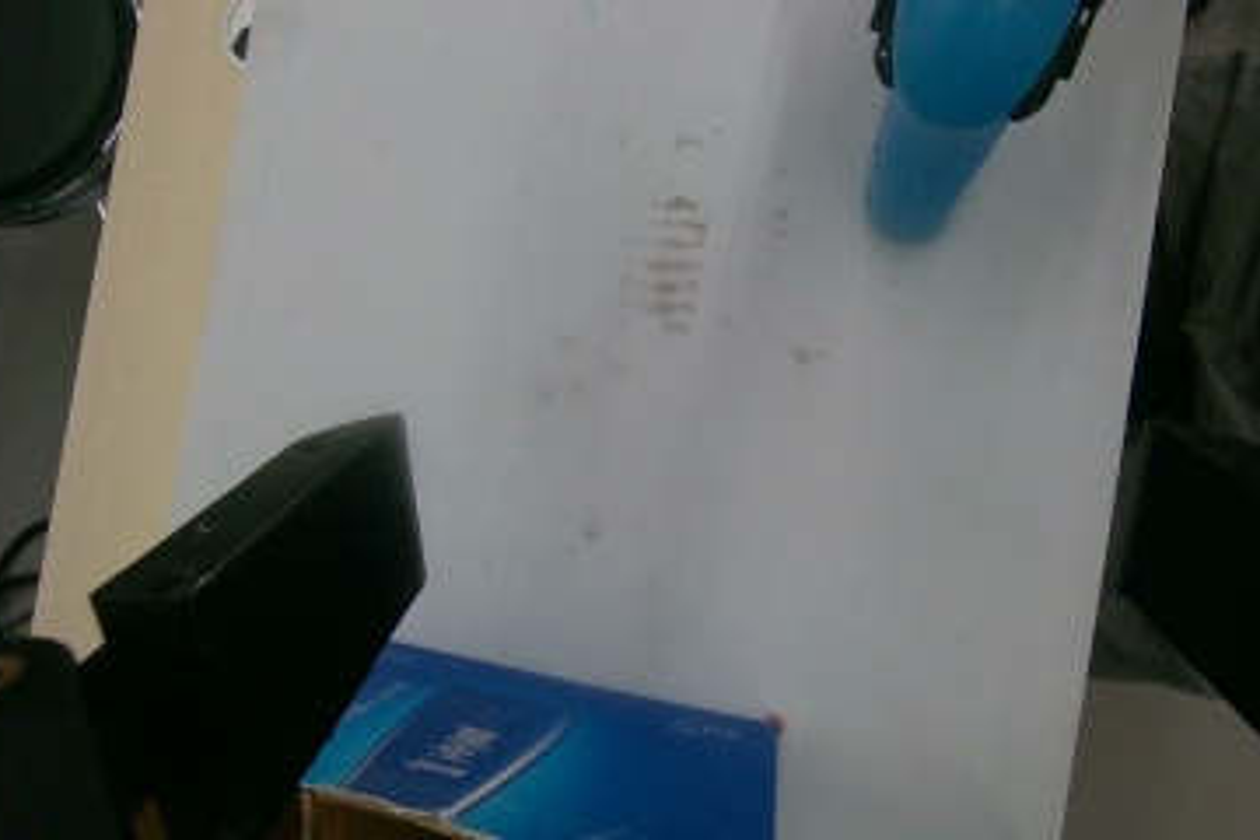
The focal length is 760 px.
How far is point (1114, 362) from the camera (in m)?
0.377
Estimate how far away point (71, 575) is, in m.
0.455
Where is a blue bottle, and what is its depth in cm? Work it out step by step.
Location: (974, 47)
Endpoints: (891, 49), (1002, 129)
Span in the image = sqrt((1002 - 891)^2 + (129 - 49)^2) = 137 px
Physical span ≈ 4.5 cm
Distance from the camera = focal length * physical span / span in the image = 760 * 4.5 / 137 = 25.0 cm
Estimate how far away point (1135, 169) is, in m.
0.381
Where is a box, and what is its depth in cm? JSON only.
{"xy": [481, 750], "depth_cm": 30.0}
